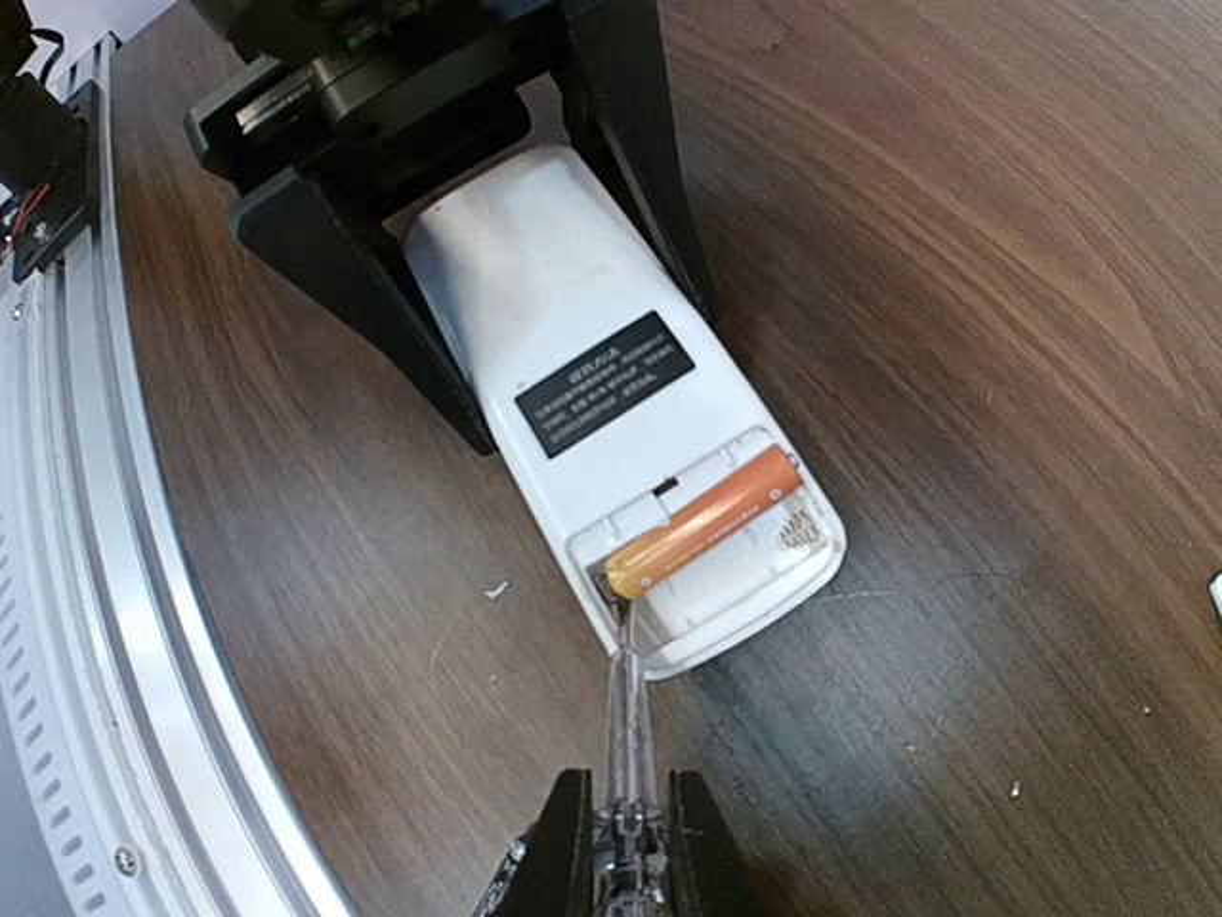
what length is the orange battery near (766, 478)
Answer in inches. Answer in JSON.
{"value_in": 1.7}
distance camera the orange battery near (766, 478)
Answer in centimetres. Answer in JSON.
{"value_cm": 12.4}
